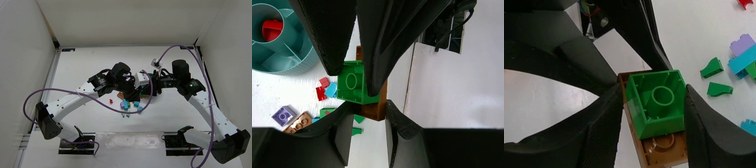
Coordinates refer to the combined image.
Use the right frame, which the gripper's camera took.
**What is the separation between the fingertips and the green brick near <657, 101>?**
I'd put it at 1.1 cm.

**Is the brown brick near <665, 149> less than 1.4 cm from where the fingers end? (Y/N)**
N

